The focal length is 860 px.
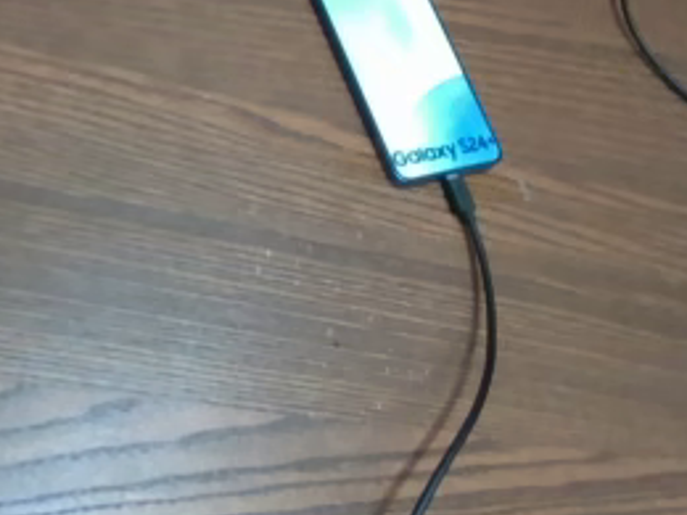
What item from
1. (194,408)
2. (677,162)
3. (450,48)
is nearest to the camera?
(194,408)

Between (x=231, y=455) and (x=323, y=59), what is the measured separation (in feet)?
0.744

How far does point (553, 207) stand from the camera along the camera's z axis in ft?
1.684

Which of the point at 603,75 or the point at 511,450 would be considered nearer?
the point at 511,450

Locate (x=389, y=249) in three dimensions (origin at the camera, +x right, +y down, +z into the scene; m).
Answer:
(0.022, -0.004, 0.449)

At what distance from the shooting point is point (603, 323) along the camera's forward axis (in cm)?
49.6

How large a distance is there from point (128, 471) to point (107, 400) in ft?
0.103

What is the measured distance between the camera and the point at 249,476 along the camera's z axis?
1.210 ft

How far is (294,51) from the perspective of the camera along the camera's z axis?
1.549 ft

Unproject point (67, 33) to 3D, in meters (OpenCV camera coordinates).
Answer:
(-0.135, -0.110, 0.412)

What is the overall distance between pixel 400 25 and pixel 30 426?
12.08 inches

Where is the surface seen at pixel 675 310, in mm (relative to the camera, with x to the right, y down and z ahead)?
(191, 32, 525)

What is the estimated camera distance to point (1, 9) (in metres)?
0.401

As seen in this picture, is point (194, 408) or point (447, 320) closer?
point (194, 408)

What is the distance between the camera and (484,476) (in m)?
0.423

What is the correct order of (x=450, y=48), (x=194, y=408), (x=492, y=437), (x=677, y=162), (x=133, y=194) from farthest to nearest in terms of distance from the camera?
(x=677, y=162) → (x=450, y=48) → (x=492, y=437) → (x=133, y=194) → (x=194, y=408)

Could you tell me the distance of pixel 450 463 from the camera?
410mm

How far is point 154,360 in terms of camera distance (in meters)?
0.369

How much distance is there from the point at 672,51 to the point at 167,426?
1.473 feet

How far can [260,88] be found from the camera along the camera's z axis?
1.482 feet

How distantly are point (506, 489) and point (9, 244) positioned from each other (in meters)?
0.262

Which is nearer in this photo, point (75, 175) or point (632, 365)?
point (75, 175)

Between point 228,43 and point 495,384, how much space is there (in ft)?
0.736
